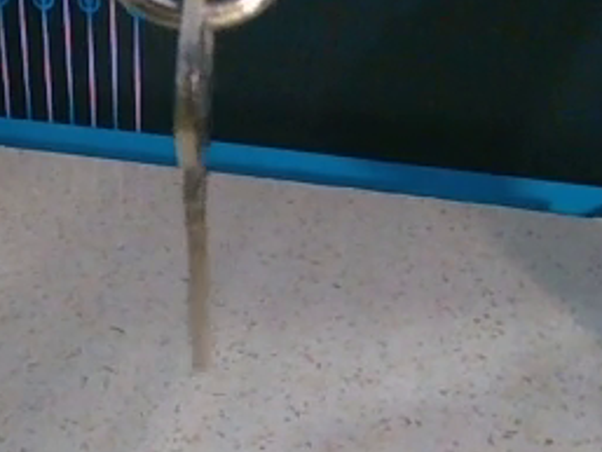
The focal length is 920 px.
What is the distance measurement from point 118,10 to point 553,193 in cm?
33.1

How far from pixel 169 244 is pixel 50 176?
12.7 cm

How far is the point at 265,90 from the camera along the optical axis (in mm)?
663

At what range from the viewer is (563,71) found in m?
0.62

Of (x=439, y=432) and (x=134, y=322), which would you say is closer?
(x=439, y=432)

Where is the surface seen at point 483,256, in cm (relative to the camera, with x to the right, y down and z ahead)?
(10.0, 1.8, 52.5)

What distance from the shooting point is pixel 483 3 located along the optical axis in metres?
0.61

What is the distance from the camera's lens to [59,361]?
1.333 feet

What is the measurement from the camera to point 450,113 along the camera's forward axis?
0.64 meters

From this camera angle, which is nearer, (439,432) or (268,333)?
(439,432)

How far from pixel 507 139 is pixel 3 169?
0.34m

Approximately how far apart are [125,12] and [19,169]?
14.4 cm

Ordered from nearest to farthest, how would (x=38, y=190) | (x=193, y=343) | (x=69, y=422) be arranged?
1. (x=69, y=422)
2. (x=193, y=343)
3. (x=38, y=190)

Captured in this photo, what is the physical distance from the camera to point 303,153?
67.3 cm

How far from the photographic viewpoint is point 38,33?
68.0 cm

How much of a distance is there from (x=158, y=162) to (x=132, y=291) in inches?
8.22

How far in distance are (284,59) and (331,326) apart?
0.26 meters

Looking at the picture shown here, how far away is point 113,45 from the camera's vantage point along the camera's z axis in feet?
2.21

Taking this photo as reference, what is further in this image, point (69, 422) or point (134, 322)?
point (134, 322)

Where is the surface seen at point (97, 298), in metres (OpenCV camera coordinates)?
(-0.105, 0.037, 0.460)

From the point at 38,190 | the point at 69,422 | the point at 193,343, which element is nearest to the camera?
the point at 69,422

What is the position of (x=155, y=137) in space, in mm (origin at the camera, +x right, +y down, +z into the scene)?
(-111, -67, 686)

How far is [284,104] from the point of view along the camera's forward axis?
0.67 m
